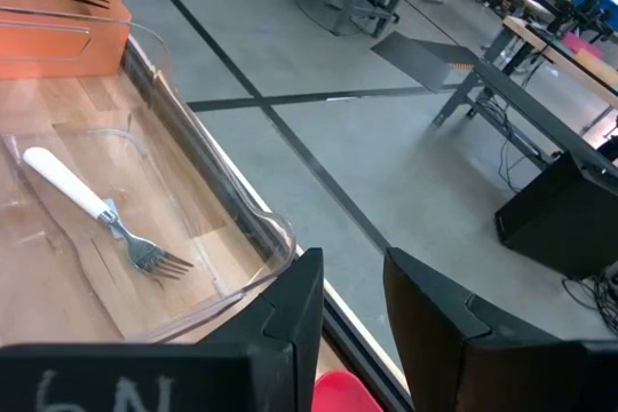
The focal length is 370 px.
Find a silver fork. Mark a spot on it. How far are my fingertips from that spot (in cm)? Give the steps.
Where the fingertips would meet: pixel (362, 266), depth ≈ 10.9 cm
Silver fork: pixel (151, 259), depth ≈ 29.1 cm
Forward = object depth - fingertip depth = 29.1 - 10.9 = 18.2 cm
Right of the fingertips ≈ -14.7 cm
Down from the fingertips ≈ 2.6 cm
Straight-line distance = sqrt(forward^2 + right^2 + down^2) = sqrt(18.2^2 + (-14.7)^2 + 2.6^2) = 23.5 cm
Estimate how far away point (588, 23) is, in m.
2.337
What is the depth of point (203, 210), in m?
0.346
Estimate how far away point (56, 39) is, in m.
0.336
